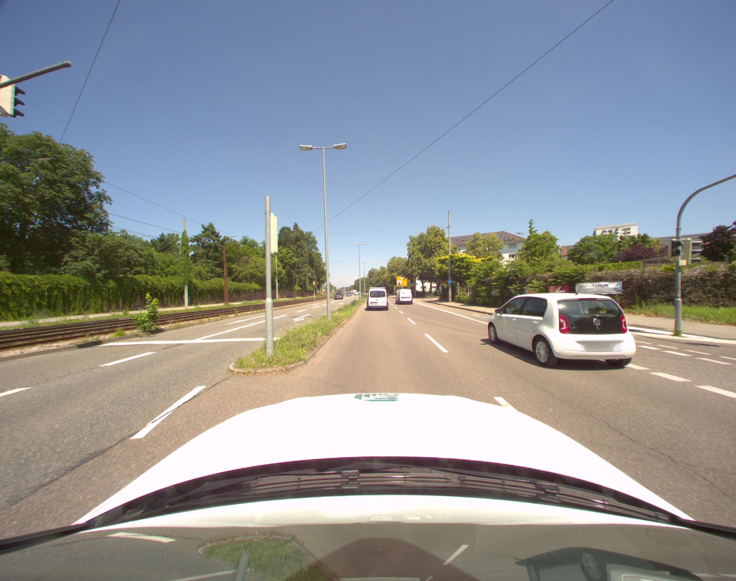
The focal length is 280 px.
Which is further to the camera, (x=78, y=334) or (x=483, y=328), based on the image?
(x=78, y=334)

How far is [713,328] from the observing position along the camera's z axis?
991cm

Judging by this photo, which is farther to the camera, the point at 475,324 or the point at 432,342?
the point at 475,324

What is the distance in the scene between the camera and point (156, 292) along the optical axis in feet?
93.4

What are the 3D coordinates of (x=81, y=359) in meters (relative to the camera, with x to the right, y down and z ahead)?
(-7.50, 1.79, 7.07)

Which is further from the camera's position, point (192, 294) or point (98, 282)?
point (192, 294)

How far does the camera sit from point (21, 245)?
21144mm

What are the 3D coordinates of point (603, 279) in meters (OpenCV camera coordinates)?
(13.55, -0.57, 16.22)

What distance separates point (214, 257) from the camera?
65537 millimetres

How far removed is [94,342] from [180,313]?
645 inches

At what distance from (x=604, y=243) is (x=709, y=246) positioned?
14.8 metres

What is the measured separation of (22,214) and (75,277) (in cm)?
500

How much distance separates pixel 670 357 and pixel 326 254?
1206 cm

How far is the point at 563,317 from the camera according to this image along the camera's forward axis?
506cm

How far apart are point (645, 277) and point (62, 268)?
40.1 m

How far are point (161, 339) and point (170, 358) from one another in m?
4.27

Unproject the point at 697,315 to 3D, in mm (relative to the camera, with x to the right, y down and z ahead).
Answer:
(13648, 1125, 11577)

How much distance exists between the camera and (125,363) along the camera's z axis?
652cm

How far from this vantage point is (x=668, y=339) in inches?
339

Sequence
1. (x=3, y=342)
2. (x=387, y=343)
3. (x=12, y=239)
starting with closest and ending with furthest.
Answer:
1. (x=387, y=343)
2. (x=3, y=342)
3. (x=12, y=239)

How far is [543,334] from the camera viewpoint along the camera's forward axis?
5.56 metres

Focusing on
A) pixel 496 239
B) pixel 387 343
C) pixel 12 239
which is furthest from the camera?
pixel 496 239

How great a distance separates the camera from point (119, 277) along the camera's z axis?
2448cm
